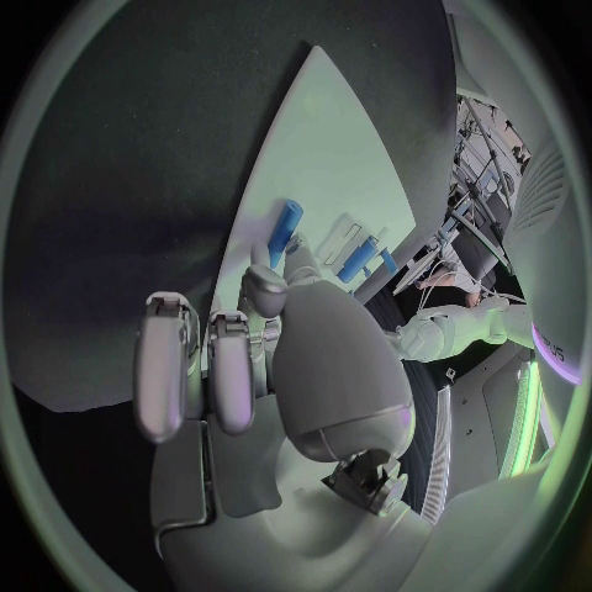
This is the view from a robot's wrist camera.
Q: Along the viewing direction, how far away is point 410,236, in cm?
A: 34.7
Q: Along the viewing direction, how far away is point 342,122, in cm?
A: 8.4
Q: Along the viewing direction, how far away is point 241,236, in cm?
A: 11.7
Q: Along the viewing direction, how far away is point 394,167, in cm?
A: 13.8
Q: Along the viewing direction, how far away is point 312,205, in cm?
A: 13.0
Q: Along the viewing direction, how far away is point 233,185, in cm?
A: 9.0
